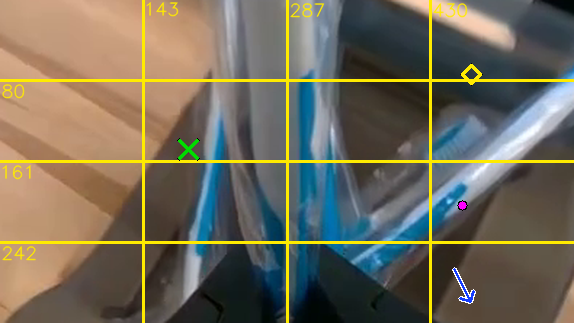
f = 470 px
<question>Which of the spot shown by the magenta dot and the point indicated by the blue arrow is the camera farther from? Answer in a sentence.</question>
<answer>My answer is the point indicated by the blue arrow.</answer>
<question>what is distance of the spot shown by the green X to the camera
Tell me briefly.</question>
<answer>About 9.2 inches.</answer>
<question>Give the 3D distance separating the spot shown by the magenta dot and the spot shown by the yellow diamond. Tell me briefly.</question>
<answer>Straight line: 2.8 inches.</answer>
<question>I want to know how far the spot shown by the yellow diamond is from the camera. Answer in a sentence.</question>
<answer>The spot shown by the yellow diamond sits about 8.0 inches away.</answer>
